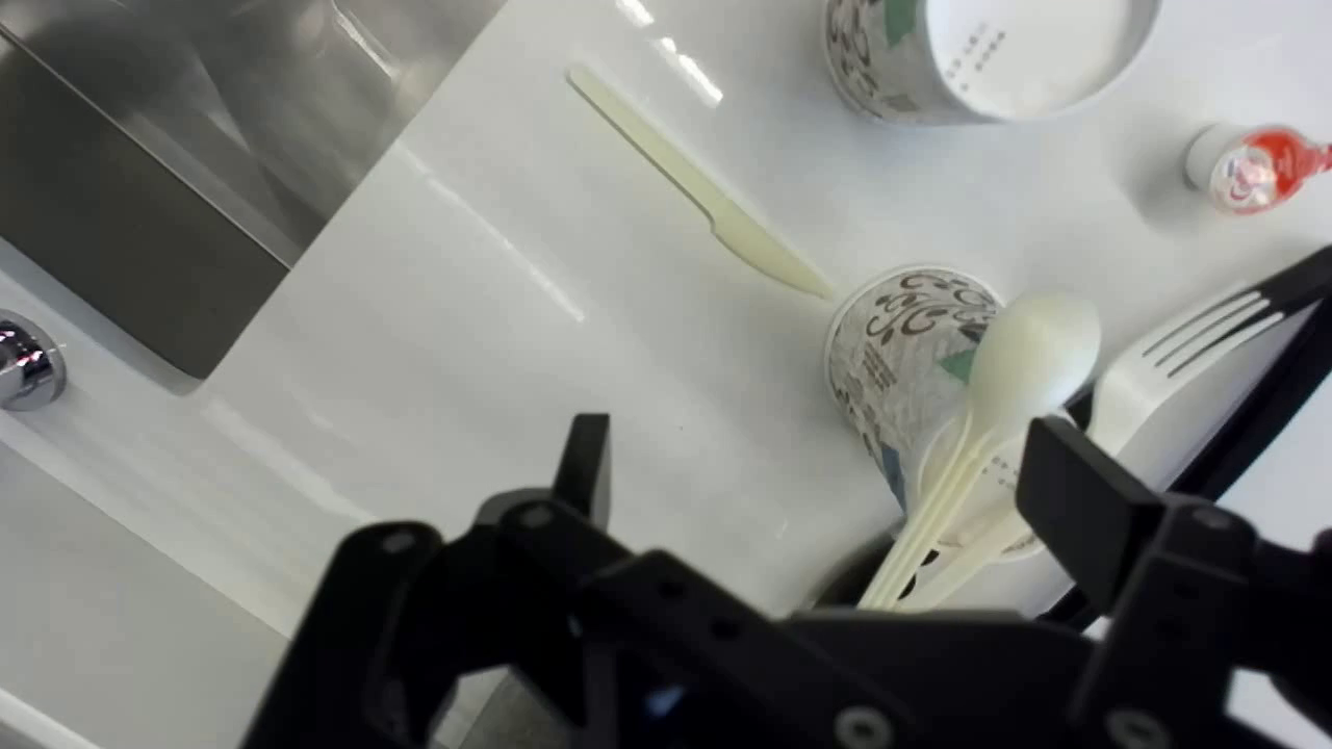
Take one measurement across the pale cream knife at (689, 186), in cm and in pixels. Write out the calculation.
Actual span ≈ 14.1 cm
Edge pixels: (568, 78), (809, 293)
Apparent span = sqrt((809 - 568)^2 + (293 - 78)^2) = 323 px
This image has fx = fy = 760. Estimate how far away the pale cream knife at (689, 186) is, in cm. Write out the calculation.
Distance from the camera = focal length * actual span / apparent span = 760 * 14.1 / 323 = 33.2 cm
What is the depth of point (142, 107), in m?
0.338
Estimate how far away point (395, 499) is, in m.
0.410
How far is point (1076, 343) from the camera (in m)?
0.228
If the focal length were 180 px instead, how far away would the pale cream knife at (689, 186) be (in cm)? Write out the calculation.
Distance from the camera = focal length * actual span / apparent span = 180 * 14.1 / 323 = 7.9 cm
